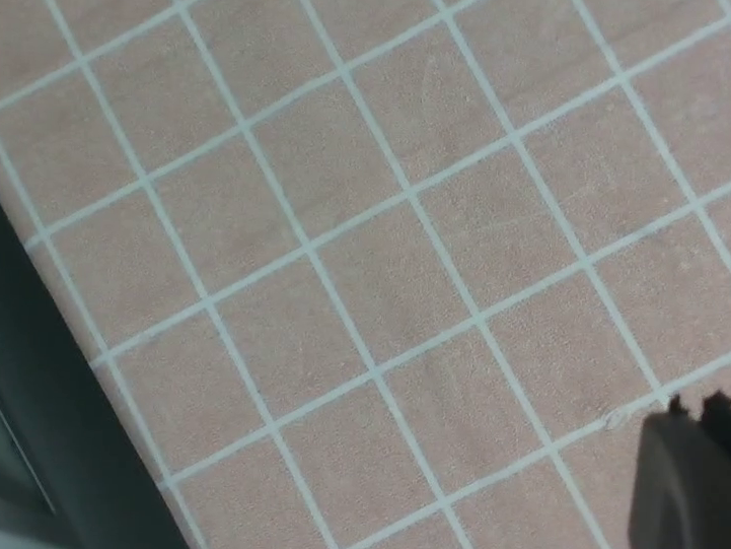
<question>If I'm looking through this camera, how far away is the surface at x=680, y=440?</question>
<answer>0.102 m</answer>
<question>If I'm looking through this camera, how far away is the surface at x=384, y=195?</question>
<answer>0.315 m</answer>
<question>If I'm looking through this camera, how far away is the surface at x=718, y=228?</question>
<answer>0.308 m</answer>
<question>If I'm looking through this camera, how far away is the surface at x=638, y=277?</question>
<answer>0.309 m</answer>
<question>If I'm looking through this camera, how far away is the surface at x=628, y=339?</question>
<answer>0.308 m</answer>
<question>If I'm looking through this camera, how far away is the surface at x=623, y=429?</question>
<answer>0.307 m</answer>
